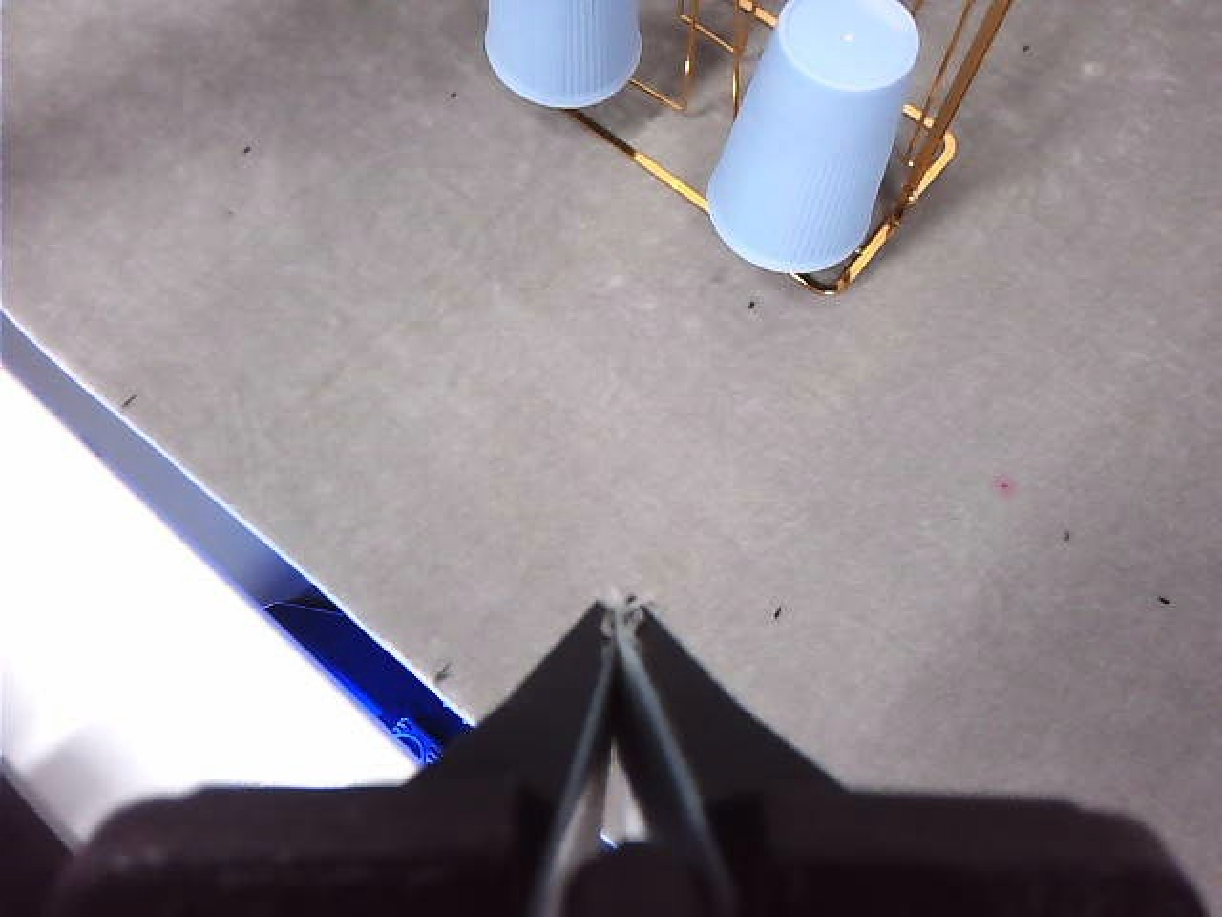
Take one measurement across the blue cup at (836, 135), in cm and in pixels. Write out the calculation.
Actual size ≈ 6.6 cm
Opposite edges: (741, 108), (889, 151)
Apparent size = sqrt((889 - 741)^2 + (151 - 108)^2) = 154 px
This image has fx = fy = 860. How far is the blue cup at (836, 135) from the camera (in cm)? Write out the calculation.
Depth = focal length * actual size / apparent size = 860 * 6.6 / 154 = 36.9 cm
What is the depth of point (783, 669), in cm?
40.6
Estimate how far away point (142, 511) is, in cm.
42.4
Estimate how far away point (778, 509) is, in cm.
42.9
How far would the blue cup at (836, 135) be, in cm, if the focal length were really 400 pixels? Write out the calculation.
Depth = focal length * actual size / apparent size = 400 * 6.6 / 154 = 17.1 cm
